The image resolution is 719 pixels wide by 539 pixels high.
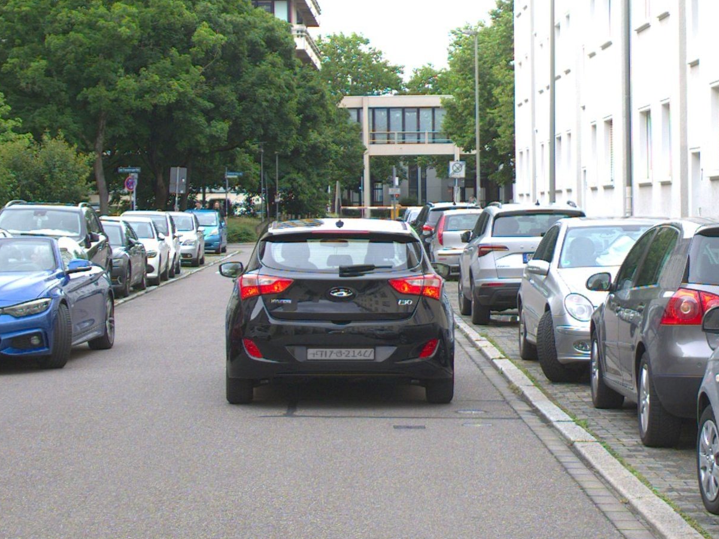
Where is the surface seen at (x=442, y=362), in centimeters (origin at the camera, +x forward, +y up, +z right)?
(1523, -69, 62)

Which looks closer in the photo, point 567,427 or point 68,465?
point 68,465

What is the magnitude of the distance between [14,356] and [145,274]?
18900mm

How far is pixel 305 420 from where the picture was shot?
14.9 m

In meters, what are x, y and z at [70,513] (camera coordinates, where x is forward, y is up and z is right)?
(10.40, -1.22, -1.46)

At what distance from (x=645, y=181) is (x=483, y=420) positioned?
1113 inches

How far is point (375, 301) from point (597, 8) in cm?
3737

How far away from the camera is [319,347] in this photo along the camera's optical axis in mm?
15027

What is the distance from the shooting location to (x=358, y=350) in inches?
595

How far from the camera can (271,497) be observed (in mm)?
10864

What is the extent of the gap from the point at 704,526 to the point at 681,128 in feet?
96.7

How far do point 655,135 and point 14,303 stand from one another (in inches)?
935

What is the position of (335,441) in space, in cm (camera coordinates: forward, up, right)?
(1361, -113, -16)

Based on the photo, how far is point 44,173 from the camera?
71.3 m

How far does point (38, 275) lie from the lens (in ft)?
68.6

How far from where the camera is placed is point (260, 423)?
47.9 feet

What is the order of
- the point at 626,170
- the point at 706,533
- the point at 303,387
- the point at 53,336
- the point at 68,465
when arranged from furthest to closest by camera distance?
the point at 626,170, the point at 53,336, the point at 303,387, the point at 68,465, the point at 706,533

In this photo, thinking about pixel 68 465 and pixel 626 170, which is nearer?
pixel 68 465

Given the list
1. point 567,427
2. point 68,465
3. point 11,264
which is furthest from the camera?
point 11,264

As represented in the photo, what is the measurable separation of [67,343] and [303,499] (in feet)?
31.8

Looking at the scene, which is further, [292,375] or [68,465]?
[292,375]

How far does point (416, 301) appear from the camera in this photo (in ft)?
49.7

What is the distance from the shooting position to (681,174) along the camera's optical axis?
3876cm
